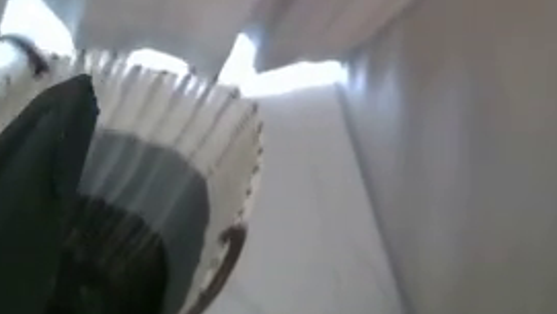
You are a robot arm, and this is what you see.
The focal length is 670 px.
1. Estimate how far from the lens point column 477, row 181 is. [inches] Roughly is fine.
51 inches
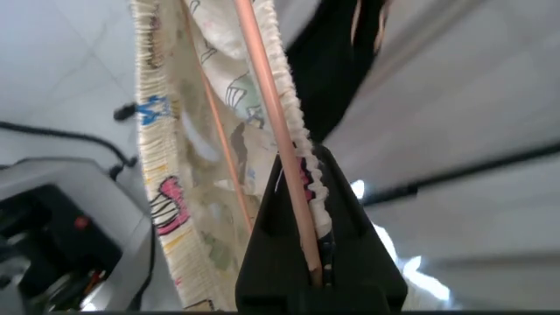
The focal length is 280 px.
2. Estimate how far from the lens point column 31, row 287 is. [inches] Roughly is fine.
27 inches
